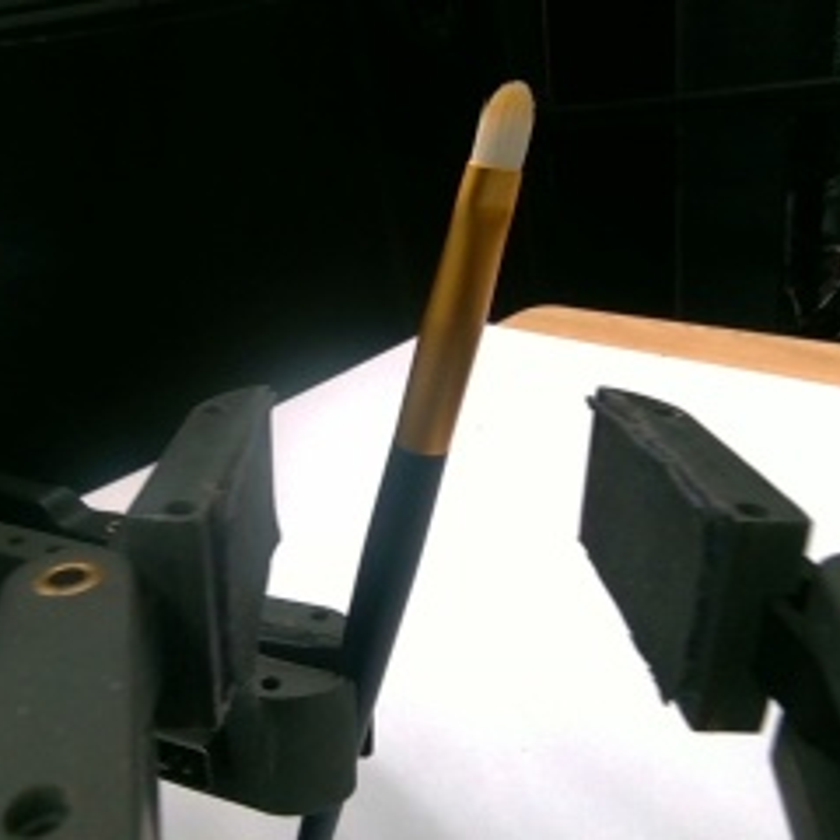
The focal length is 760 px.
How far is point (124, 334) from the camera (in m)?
1.149
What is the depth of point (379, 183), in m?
1.430
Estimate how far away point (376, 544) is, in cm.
10.4
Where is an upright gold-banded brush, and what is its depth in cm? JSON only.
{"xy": [432, 386], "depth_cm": 9.5}
